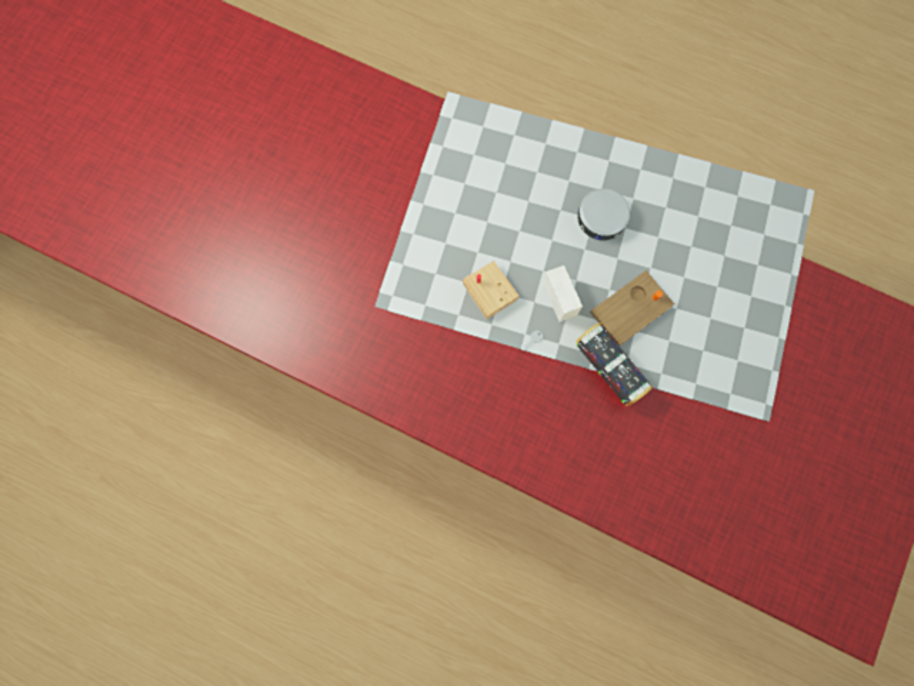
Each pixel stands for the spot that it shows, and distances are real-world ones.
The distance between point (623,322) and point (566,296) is 11.3cm.
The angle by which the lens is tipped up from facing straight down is 14 deg.
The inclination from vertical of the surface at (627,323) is 90 deg.
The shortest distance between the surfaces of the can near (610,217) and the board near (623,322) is 7.7cm.
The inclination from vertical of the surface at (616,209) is 90 deg.
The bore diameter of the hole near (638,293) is 2.7cm.
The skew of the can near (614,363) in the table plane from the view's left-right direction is 53 deg.
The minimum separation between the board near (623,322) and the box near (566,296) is 2.3cm.
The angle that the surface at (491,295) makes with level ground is 2 deg.
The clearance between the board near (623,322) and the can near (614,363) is 1.0cm.
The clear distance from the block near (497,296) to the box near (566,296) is 5.1cm.
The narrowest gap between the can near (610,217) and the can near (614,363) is 15.6cm.
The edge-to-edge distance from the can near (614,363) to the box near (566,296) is 3.5cm.
